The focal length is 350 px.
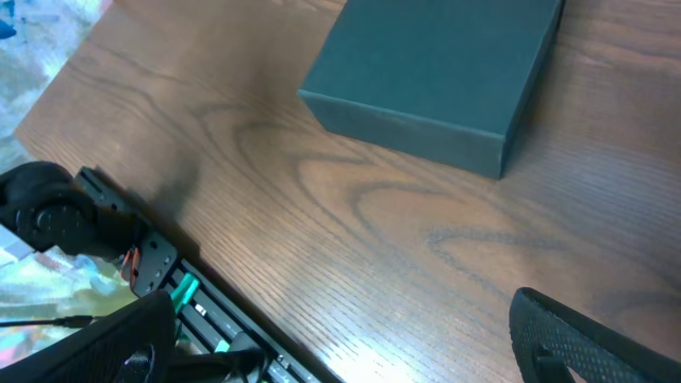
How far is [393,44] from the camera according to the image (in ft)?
1.07

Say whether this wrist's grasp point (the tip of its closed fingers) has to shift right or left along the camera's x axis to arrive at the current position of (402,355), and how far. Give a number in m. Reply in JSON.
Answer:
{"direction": "right", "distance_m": 0.058}

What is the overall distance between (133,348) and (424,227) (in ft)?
0.95

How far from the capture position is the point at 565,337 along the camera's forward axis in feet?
0.23

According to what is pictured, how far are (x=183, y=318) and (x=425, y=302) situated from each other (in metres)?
0.27

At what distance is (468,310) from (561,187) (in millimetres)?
136

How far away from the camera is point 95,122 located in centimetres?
63.5

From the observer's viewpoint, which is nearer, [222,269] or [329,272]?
[329,272]

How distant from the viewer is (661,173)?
27.9cm

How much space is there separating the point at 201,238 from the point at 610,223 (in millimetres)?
429

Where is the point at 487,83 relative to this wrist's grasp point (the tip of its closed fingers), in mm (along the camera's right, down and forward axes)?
(121, -120, 180)

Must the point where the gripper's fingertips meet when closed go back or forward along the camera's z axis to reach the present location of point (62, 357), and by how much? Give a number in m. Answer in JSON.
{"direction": "back", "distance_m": 0.032}

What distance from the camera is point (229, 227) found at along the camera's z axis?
429 mm

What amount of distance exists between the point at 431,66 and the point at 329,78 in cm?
9.9

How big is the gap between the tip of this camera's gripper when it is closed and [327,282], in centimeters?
26.8

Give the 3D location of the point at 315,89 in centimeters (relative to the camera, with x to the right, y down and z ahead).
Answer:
(-2.2, -9.9, 34.3)

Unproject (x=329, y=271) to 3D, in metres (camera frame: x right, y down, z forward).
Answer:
(-0.008, 0.085, 0.359)

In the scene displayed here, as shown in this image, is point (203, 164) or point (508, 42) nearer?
point (508, 42)

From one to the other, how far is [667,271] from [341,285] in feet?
0.86

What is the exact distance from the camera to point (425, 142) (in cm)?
32.0

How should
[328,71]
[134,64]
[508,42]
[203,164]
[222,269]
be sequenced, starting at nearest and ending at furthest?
[508,42] → [328,71] → [222,269] → [203,164] → [134,64]

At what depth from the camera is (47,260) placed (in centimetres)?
36.5

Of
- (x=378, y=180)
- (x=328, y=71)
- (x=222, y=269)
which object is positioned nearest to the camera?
(x=328, y=71)

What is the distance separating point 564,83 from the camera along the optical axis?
13.18 inches

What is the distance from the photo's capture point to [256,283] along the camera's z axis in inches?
15.21

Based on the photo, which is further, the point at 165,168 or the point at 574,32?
the point at 165,168

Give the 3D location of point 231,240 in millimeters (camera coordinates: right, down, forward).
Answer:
(-129, 63, 420)
